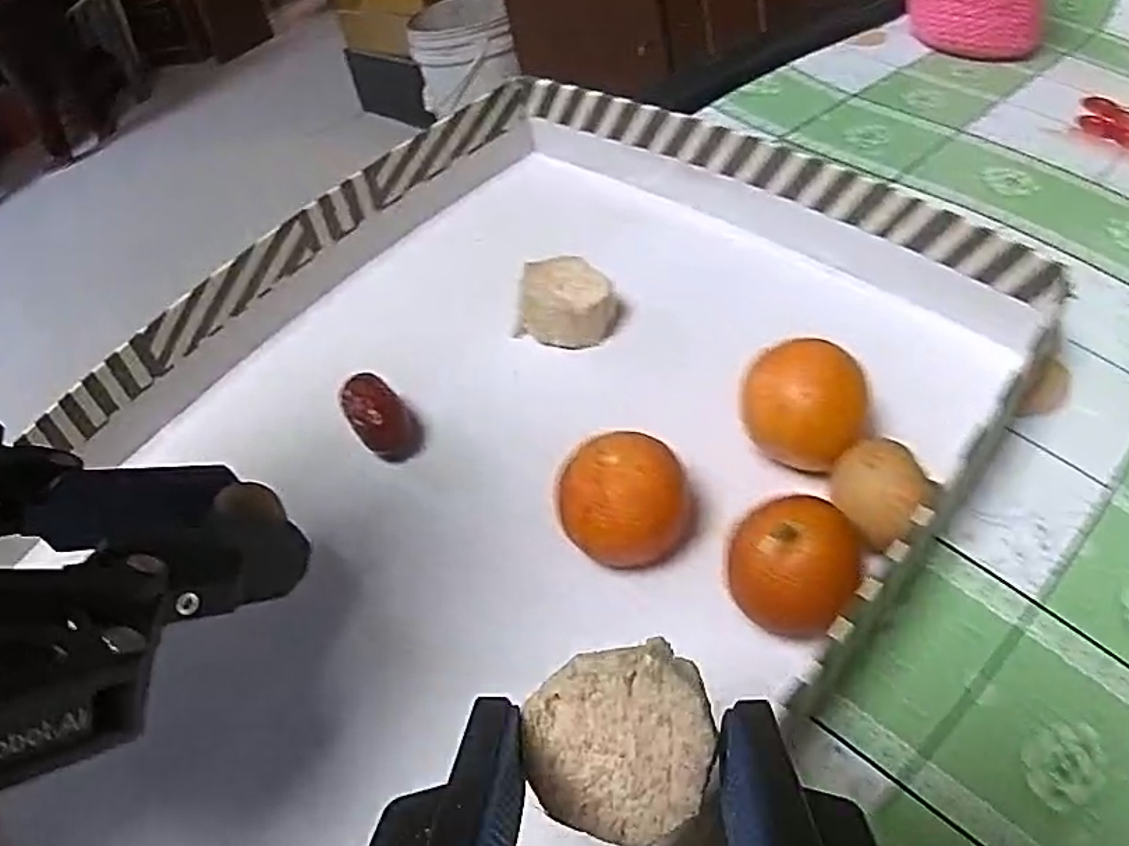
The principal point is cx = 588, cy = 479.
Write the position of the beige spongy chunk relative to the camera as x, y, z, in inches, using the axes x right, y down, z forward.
(-0.5, -2.4, 9.9)

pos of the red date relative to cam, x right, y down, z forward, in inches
(-2.6, -1.0, 9.2)

